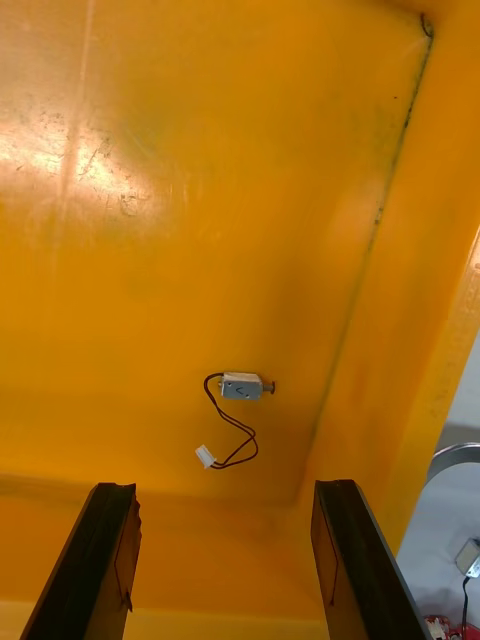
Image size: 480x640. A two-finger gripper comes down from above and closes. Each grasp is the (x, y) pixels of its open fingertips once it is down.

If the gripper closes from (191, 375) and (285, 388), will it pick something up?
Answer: Yes

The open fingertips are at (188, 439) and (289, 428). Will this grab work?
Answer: No

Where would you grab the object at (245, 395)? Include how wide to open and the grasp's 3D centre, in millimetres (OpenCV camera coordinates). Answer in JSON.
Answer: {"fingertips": [[235, 412], [242, 353]], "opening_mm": 34, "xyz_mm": [4, 39, 209]}

